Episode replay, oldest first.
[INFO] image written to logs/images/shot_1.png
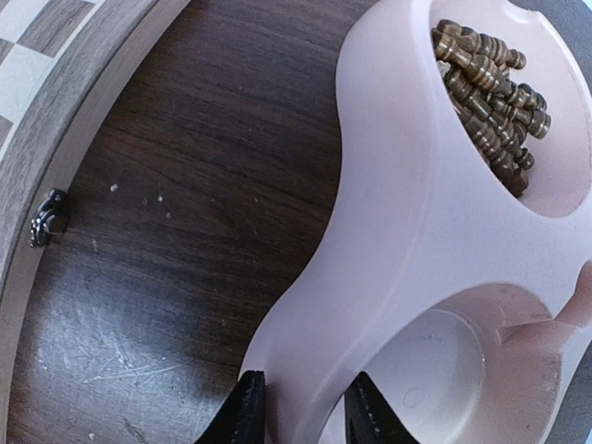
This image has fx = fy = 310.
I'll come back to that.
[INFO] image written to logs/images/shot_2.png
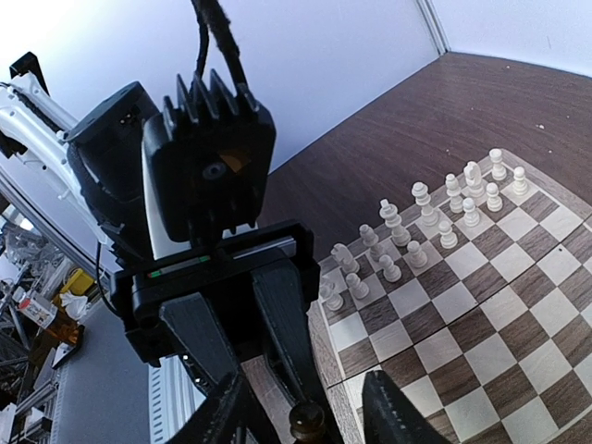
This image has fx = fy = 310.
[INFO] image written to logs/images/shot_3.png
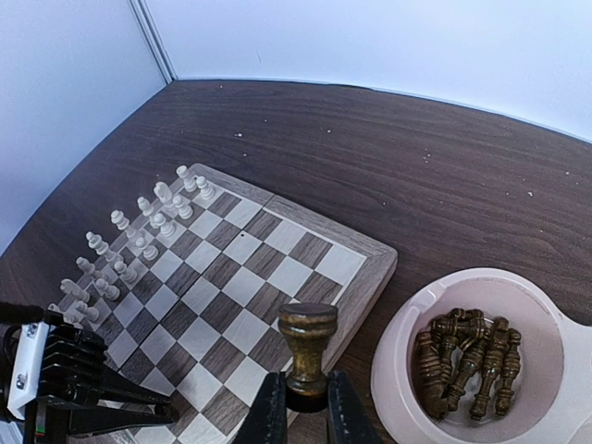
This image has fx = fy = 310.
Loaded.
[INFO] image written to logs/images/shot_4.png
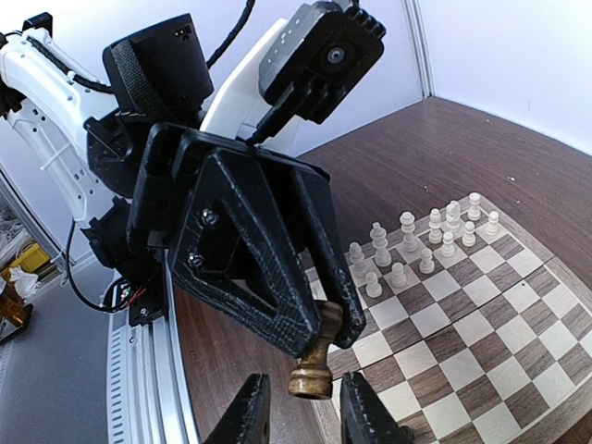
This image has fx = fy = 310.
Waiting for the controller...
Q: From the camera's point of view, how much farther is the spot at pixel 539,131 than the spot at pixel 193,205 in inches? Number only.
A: 14.5
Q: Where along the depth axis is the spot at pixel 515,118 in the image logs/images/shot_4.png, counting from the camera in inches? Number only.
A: 21.2
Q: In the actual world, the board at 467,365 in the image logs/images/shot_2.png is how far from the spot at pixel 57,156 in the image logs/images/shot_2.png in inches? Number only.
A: 14.6
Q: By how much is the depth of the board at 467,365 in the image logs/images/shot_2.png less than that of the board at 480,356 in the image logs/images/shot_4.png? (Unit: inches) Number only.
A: 1.2
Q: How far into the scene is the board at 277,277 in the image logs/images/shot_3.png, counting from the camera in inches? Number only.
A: 10.6
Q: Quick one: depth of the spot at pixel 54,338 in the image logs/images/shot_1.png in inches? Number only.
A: 4.1
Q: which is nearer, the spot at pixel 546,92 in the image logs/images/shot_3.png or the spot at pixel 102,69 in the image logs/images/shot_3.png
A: spot at pixel 546,92 in the image logs/images/shot_3.png
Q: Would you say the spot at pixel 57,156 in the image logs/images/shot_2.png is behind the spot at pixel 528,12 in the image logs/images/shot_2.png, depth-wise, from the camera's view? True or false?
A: false
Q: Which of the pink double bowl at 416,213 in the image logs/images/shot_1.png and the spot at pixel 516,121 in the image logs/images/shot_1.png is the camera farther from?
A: spot at pixel 516,121 in the image logs/images/shot_1.png
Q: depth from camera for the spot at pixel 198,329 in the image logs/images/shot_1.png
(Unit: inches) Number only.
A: 4.7
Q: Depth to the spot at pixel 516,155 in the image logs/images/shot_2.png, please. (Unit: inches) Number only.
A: 11.3
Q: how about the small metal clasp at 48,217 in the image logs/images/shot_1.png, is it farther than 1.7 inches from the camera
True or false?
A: true
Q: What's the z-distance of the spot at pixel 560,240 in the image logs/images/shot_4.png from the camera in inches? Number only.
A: 11.5
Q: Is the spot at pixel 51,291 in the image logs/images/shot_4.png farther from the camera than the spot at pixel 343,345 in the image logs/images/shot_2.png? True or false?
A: true
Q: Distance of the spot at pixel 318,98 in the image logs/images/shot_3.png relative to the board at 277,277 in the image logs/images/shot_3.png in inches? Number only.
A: 13.6
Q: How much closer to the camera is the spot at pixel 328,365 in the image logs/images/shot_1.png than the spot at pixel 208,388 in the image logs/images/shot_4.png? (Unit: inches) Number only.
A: 8.8
